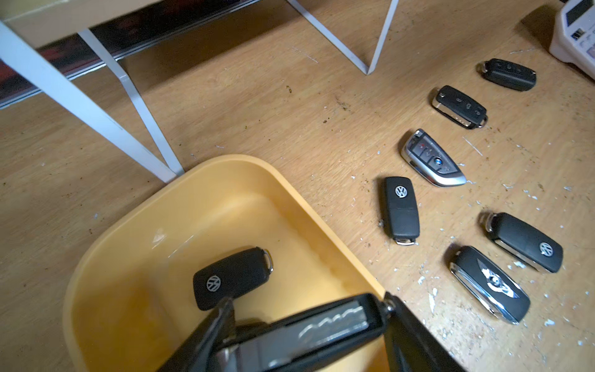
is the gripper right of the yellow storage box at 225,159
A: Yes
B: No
A
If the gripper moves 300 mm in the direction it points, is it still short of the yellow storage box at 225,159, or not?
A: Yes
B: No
B
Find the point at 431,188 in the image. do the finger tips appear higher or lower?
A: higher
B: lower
B
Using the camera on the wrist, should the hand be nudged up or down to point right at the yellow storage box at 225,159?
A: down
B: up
B
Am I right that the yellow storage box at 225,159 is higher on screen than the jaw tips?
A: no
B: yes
B
